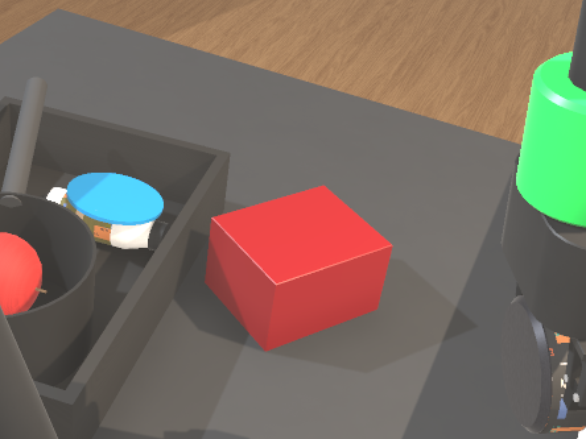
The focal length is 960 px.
### From the camera, how far is the coaster at (115, 198)? Give it in centimetres. Leave out the unit.
95.0

### Assess if point (170, 99) is at a larger distance from the camera than point (287, 289). Write 1 for yes and 0 for no.
1

### which one is more distant point (192, 135) or the box at (296, 265)
point (192, 135)

### Range to point (221, 265)? Give it in centimetres. Leave out the unit.
90.5

### Less than 200 cm from the camera: is that where point (23, 303) is? Write 1 for yes and 0 for no.
1

### what is distance of point (61, 127) to the camera
Give it in centimetres. Leave out the unit.
102.4

### Depth of point (153, 289) from the viewer? Give it in centimetres. Leave out the unit.
83.7

